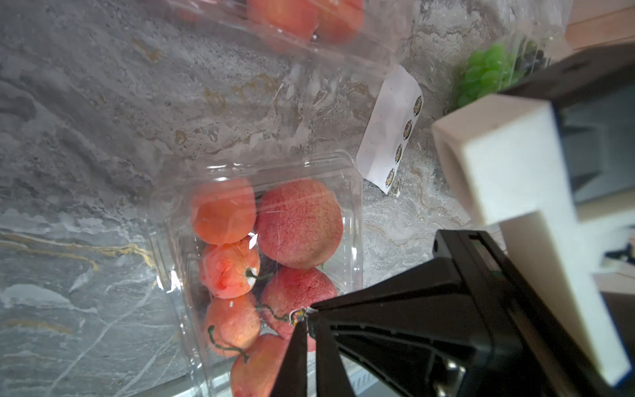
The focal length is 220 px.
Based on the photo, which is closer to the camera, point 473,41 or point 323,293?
point 323,293

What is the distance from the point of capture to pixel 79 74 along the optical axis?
0.12 meters

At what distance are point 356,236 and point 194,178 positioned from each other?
0.589 ft

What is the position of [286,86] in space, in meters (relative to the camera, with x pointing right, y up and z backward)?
(-0.021, 0.090, -0.182)

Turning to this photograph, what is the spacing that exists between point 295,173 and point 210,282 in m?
0.11

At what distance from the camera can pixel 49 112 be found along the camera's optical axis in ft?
0.39

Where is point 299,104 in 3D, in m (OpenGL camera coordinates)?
(-0.011, 0.080, -0.191)

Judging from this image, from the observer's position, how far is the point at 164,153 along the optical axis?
0.487 ft

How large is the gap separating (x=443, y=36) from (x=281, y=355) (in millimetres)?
363

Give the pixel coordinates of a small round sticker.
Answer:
(297,315)

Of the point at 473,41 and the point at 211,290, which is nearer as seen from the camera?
the point at 211,290

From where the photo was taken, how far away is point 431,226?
1.135 feet

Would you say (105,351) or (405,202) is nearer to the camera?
(105,351)

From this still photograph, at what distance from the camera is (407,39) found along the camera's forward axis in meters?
0.24

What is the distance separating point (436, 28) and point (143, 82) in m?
0.31

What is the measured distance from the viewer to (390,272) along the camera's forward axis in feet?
1.03

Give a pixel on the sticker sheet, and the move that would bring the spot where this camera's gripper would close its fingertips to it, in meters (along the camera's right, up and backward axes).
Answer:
(390,137), offset (0.087, 0.118, -0.150)

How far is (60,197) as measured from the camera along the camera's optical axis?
0.13 meters

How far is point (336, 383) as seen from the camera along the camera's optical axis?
62 mm
